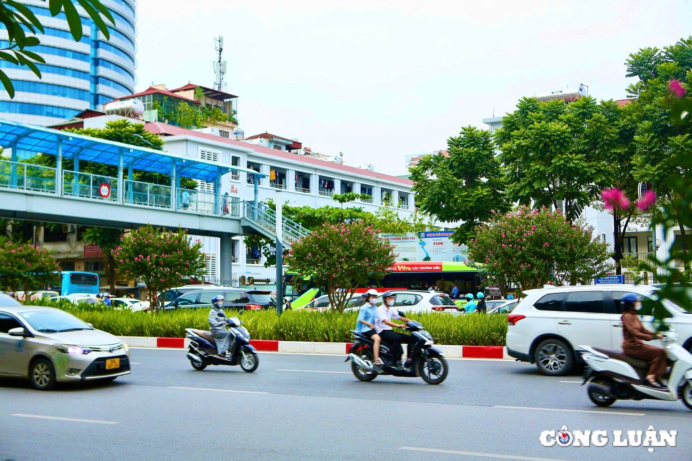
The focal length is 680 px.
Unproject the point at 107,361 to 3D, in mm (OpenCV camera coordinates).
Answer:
(-3983, 2186, 11445)

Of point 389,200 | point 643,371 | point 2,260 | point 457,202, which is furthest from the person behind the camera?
point 389,200

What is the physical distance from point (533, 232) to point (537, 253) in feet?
2.25

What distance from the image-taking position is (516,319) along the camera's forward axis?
12945 mm

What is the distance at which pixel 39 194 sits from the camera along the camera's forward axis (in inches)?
1182

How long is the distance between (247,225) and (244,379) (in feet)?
91.4

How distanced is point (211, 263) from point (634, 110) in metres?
33.5

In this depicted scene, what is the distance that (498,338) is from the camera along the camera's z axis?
16938 mm

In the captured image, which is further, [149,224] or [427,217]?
[427,217]

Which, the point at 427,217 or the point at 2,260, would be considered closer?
the point at 2,260

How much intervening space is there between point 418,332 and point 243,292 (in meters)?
17.4

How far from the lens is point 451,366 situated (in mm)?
14492

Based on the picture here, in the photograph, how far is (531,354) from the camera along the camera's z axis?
12.8 m

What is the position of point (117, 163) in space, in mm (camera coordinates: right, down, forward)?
(-12098, -3556, 36188)

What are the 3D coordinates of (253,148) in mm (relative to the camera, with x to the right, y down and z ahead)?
(-7880, -6985, 58531)

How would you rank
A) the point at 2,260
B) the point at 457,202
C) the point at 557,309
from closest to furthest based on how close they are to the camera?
the point at 557,309
the point at 2,260
the point at 457,202

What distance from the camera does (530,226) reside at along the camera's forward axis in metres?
21.8

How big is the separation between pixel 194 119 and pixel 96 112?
14312mm

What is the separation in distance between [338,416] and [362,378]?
360cm

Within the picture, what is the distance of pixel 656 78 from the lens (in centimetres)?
2861

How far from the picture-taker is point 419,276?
36.5 metres

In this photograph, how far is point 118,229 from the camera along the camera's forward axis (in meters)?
45.8

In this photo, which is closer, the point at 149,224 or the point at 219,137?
the point at 149,224
